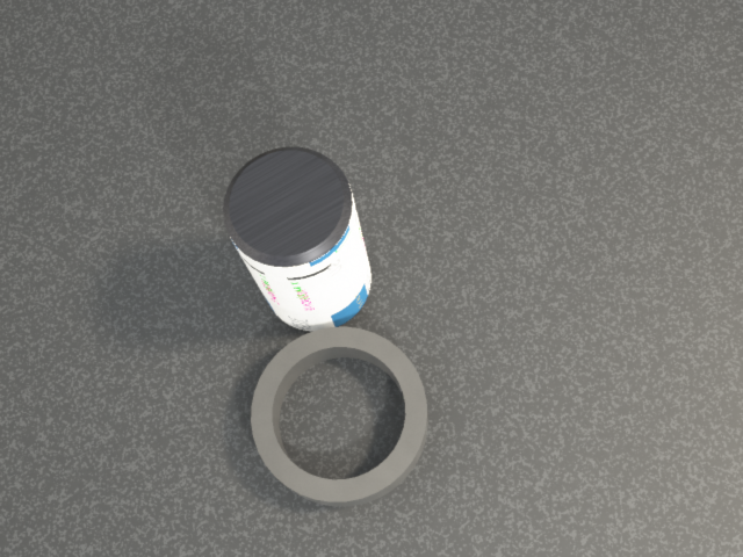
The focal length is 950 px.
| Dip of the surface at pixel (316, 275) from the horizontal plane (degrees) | 90 |
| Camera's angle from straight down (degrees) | 20 |
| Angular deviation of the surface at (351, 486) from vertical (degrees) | 90 |
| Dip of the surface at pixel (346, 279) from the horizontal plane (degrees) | 90 |
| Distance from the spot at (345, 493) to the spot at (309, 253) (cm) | 14 |
